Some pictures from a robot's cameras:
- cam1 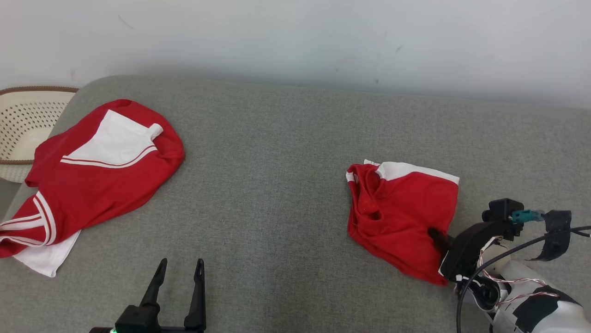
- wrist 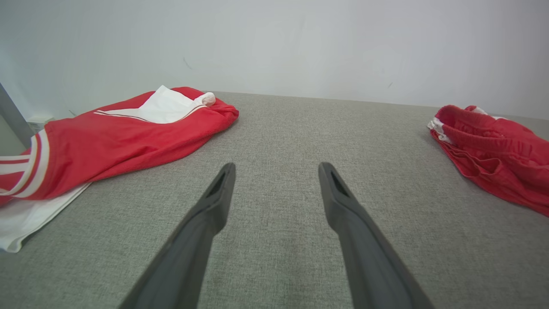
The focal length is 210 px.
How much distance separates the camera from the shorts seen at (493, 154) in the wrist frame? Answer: 209 millimeters
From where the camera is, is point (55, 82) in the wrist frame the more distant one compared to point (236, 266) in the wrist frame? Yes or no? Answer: yes
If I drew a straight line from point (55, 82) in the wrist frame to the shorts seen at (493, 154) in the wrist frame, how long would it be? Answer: 992 millimeters
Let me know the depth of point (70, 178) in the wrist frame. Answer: 192 millimeters
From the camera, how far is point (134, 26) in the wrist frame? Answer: 504 millimeters
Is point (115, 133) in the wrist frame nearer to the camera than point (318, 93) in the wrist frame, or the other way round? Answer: point (115, 133) in the wrist frame
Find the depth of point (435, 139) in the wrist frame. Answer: 278 millimeters
